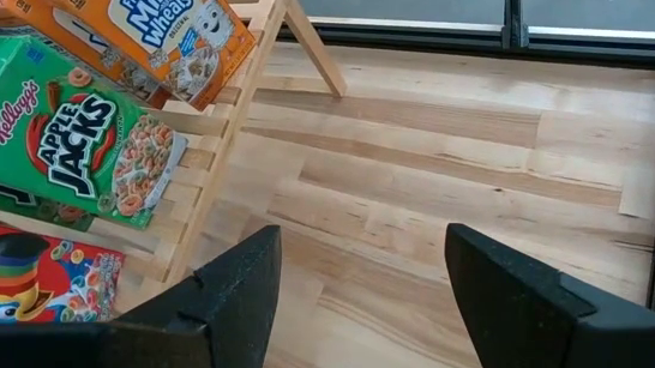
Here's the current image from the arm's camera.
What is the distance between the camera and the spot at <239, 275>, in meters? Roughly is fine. 0.07 m.
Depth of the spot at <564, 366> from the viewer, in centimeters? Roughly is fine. 6 cm.
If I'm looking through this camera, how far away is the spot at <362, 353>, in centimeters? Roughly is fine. 36 cm.
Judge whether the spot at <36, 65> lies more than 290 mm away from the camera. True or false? False.
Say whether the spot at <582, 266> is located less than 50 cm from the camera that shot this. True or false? True.
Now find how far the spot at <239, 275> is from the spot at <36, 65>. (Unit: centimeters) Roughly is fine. 20 cm.
